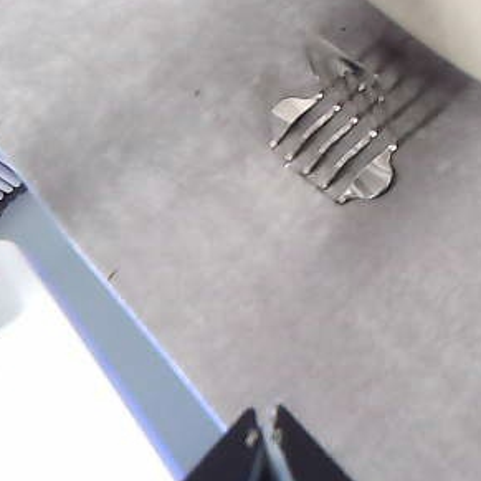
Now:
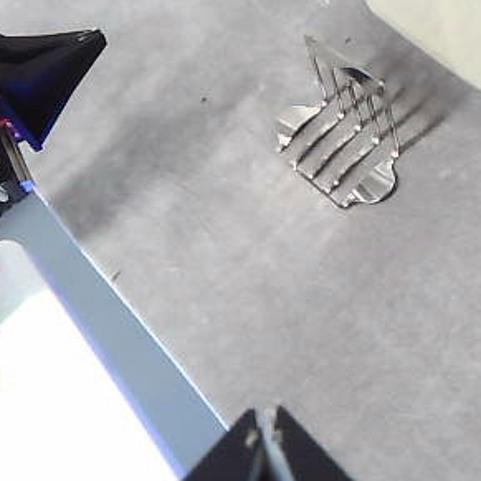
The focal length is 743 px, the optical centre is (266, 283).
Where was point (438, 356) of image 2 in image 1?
[438, 356]
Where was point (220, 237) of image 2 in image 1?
[216, 234]
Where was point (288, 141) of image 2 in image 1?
[283, 134]
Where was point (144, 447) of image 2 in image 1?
[142, 450]
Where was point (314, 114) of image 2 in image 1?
[310, 107]
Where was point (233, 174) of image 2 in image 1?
[228, 169]
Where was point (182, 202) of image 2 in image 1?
[177, 199]
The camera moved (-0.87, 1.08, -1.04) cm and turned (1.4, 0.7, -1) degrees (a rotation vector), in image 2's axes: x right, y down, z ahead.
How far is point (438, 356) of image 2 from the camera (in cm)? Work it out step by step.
Same point in image 1: (438, 356)
Lens distortion: small
Without the rotation = (438, 356) rotated by (-1.4, -0.7, 1) degrees = (427, 377)
Parallax in y = 377 − 356 = 21 px
Pixels from centre = 377 − 283 = 94 px
Depth = (focal length × move down − pixels from centre × move ahead) / parallax = (743 × 1.08 − 94 × (-1.04)) / 21 = (802.44 − (-97.76)) / 21 = 900.2 / 21 = 42.9 cm
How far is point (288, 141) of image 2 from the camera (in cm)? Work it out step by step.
Same point in image 1: (283, 134)
Lens distortion: small
Without the rotation = (283, 134) rotated by (-1.4, -0.7, 1) degrees = (276, 153)
Parallax in x = 276 − 288 = -12 px
Pixels from centre = 276 − 266 = 10 px
Depth = (focal length × move right − pixels from centre × move ahead) / parallax = (743 × (-0.87) − 10 × (-1.04)) / (-12) = (-646.41 − (-10.4)) / (-12) = -636.01 / (-12) = 53.0 cm
